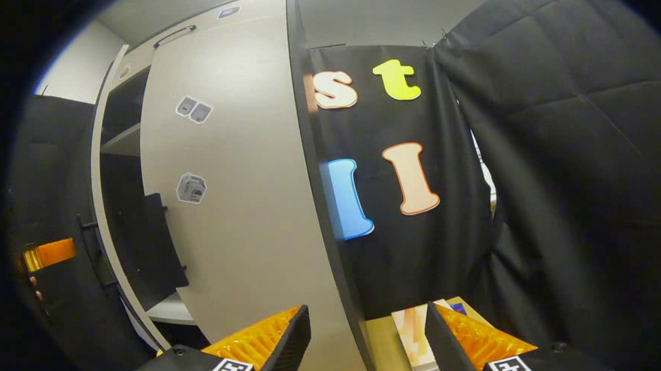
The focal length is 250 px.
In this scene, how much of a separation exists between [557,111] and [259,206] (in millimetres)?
766

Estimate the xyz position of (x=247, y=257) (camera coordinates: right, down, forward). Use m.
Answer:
(-0.114, 0.105, 0.294)

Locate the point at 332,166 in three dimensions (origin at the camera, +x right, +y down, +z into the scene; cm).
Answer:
(0.6, -7.1, 77.7)

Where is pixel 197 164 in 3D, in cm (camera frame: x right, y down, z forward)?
(-17.9, -3.5, 28.5)

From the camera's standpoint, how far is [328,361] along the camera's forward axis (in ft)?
1.011

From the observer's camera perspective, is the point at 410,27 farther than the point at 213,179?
Yes

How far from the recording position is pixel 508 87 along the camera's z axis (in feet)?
1.911

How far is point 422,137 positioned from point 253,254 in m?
0.862

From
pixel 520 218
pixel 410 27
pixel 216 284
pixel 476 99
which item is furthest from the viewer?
pixel 410 27

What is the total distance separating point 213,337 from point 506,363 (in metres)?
0.390

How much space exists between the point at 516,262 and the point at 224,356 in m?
0.960

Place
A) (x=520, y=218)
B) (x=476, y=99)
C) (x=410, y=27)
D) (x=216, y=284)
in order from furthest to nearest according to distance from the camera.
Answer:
1. (x=410, y=27)
2. (x=476, y=99)
3. (x=520, y=218)
4. (x=216, y=284)

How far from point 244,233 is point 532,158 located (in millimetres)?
811

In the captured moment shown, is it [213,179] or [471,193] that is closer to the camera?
[213,179]

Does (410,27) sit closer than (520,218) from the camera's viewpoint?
No

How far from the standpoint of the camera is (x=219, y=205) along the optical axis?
0.290m

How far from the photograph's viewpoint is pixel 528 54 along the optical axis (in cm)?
44.2

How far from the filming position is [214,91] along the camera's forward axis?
294 millimetres

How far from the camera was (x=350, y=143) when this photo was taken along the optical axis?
0.869 m

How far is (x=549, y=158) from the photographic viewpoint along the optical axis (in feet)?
1.567

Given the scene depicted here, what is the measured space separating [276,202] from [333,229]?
0.089 metres

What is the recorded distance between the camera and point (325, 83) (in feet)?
2.974

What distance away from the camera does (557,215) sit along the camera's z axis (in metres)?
0.461
